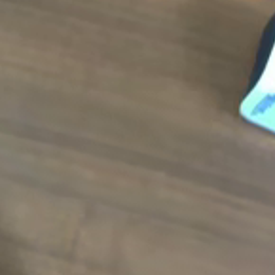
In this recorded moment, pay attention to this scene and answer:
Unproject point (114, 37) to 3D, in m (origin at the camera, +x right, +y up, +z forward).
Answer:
(-0.023, 0.099, 0.617)

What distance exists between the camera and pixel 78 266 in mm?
515

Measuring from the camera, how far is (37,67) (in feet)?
1.89

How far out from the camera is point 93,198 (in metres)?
0.54

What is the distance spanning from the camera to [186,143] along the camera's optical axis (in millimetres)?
592

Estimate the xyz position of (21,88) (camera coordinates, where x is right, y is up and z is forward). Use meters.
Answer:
(-0.106, 0.045, 0.563)

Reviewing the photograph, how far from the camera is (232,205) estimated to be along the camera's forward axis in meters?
0.58

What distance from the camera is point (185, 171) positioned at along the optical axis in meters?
0.58

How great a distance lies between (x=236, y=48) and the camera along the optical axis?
654mm

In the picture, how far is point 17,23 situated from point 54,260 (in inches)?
9.04

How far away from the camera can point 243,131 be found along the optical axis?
0.61 meters

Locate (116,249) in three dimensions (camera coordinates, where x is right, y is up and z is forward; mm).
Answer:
(-20, -91, 530)

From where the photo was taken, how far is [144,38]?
2.059ft
